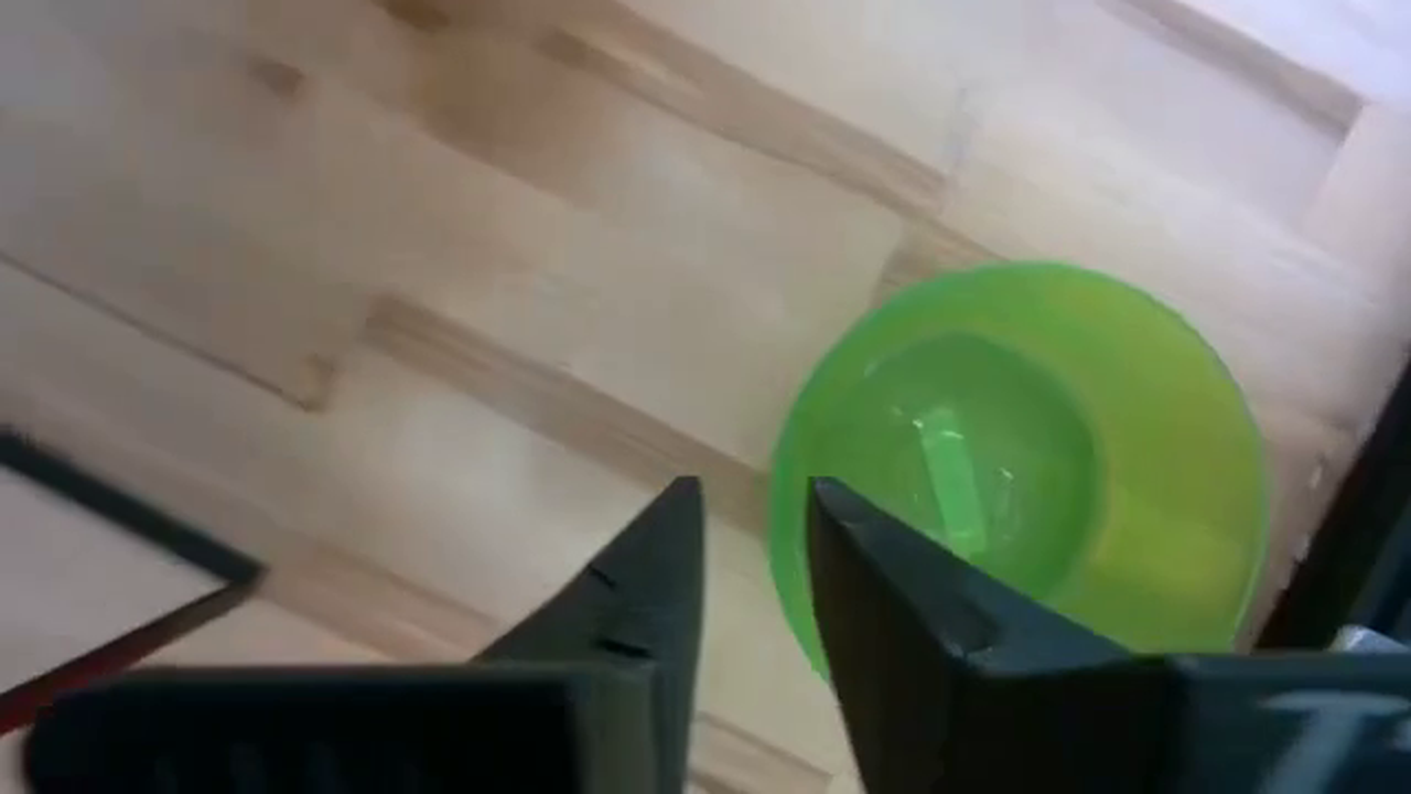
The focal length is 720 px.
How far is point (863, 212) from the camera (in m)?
0.206
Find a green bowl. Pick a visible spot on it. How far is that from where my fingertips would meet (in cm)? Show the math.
Where the fingertips would meet: at (773, 520), depth ~ 10.9 cm
Green bowl: at (1026, 468), depth ~ 21.0 cm
Forward = object depth - fingertip depth = 21.0 - 10.9 = 10.1 cm
Right of the fingertips ~ 8.4 cm
Down from the fingertips ~ 0.2 cm
Total distance = sqrt(forward**2 + right**2 + down**2) = sqrt(10.1**2 + 8.4**2 + 0.2**2) = 13.1 cm
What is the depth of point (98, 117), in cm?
20.7
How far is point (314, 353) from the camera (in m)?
0.210
